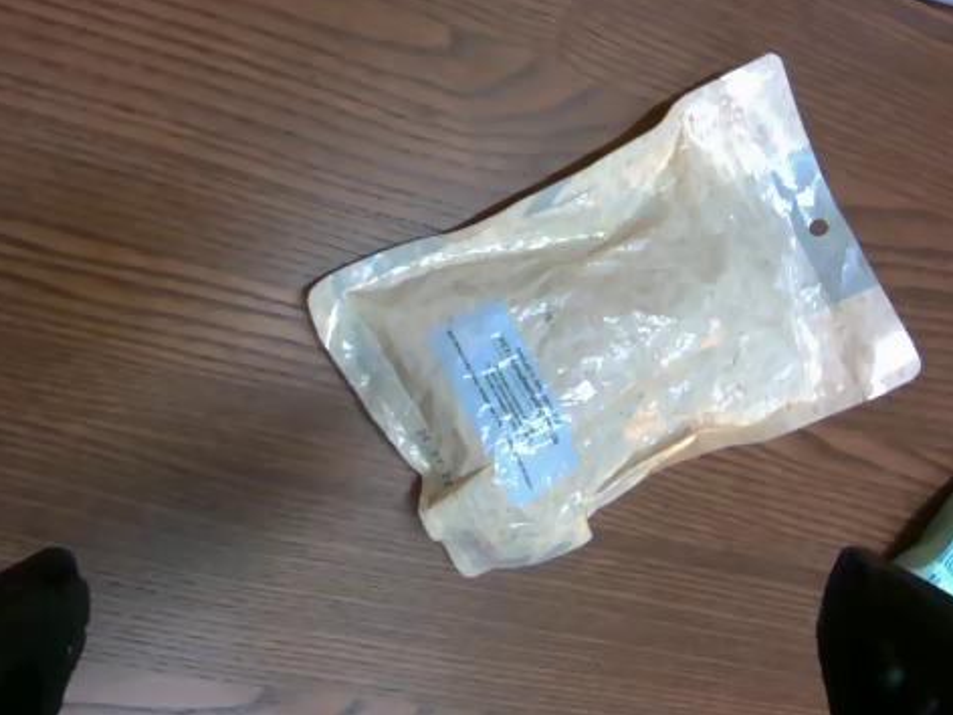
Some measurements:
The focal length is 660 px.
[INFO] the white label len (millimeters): 76
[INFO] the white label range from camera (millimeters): 254
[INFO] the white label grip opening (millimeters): 32
